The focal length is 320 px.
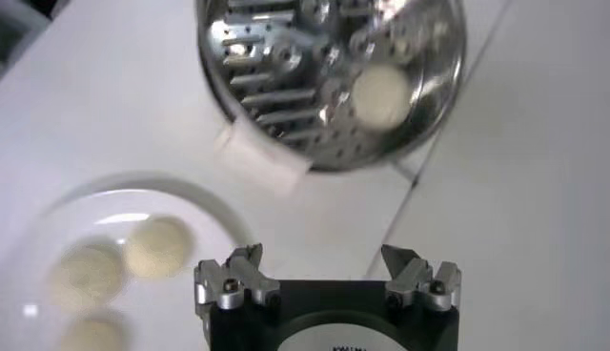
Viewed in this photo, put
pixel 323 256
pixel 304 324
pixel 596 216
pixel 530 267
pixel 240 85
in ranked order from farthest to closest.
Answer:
pixel 596 216
pixel 530 267
pixel 323 256
pixel 240 85
pixel 304 324

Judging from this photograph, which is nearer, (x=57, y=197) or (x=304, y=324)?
(x=304, y=324)

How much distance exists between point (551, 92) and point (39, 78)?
934mm

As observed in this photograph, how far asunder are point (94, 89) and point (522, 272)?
2.707 ft

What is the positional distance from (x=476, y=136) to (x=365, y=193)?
267 millimetres

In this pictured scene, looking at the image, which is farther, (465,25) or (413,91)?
(413,91)

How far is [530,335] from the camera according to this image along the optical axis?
2.087 ft

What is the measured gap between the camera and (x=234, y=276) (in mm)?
163

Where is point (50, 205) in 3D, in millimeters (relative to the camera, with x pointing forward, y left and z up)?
(414, 342, -35)

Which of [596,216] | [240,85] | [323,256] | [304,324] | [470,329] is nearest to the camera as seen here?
[304,324]

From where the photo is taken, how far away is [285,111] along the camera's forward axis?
369 mm

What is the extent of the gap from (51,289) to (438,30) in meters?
0.561

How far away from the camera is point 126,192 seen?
419mm

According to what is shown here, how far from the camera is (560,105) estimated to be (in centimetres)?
69.5

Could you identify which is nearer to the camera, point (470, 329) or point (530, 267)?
point (470, 329)

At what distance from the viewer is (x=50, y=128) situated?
419mm

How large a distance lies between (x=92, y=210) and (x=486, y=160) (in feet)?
2.220

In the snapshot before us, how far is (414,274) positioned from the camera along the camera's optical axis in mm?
168

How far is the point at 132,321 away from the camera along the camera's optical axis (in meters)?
0.433

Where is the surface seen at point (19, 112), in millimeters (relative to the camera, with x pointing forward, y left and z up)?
(410, 378, 88)

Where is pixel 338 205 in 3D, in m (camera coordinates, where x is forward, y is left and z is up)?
(0.532, -0.051, -0.044)

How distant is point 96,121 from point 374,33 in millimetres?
394

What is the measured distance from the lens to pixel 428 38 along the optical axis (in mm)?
406
